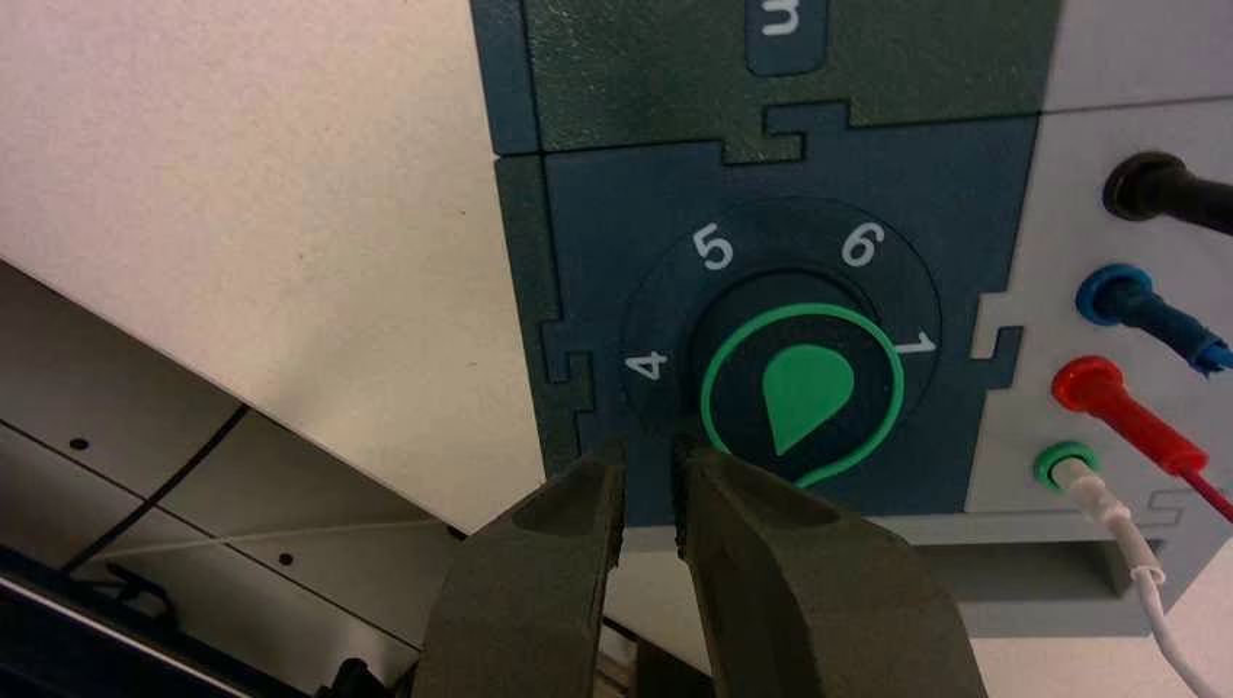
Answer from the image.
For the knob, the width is 4 centimetres.
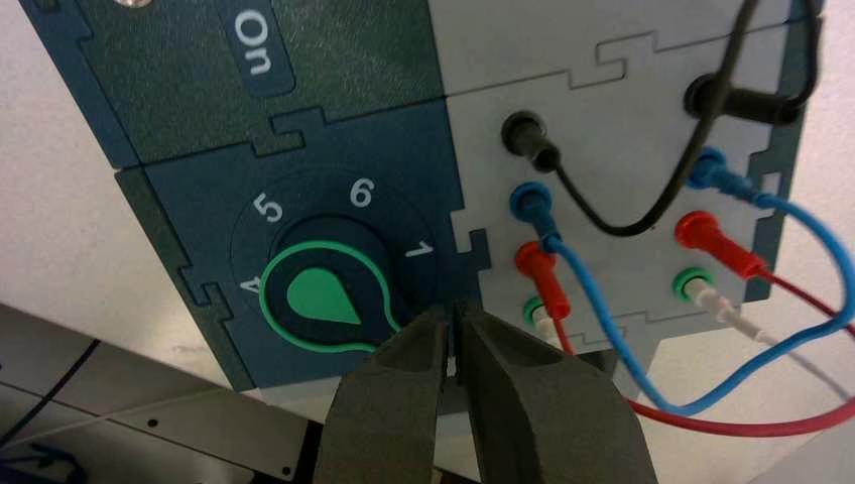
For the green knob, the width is 2 centimetres.
